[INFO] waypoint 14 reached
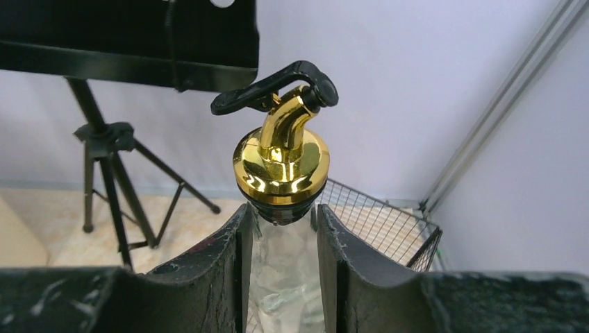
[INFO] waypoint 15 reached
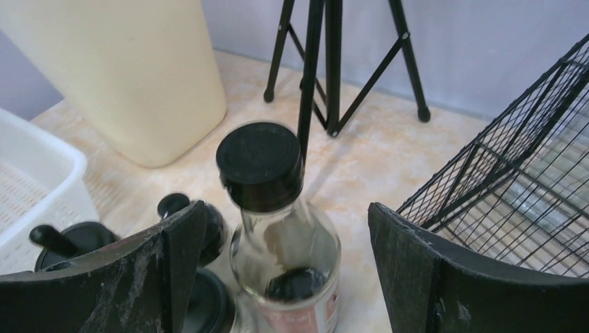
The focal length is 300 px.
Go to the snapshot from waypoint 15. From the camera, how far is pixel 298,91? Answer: 538 mm
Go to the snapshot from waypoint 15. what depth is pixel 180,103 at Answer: 406 mm
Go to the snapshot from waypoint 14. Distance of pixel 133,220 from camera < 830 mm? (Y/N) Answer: Y
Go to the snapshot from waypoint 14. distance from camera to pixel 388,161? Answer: 676 mm
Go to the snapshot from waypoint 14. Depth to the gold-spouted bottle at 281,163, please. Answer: 105 mm
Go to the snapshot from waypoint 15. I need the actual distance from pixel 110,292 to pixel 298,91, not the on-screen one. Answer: 499 mm
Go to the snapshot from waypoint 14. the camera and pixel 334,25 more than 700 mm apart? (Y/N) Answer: N
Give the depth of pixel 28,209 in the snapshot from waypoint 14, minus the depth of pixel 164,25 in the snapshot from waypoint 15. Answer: 286 mm
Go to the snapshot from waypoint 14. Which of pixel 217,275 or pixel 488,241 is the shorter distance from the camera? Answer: Pixel 217,275
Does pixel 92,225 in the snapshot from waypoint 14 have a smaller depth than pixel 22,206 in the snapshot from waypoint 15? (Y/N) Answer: N
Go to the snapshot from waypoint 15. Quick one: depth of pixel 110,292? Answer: 71 mm
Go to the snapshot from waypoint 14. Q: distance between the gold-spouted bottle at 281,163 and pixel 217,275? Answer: 46 mm
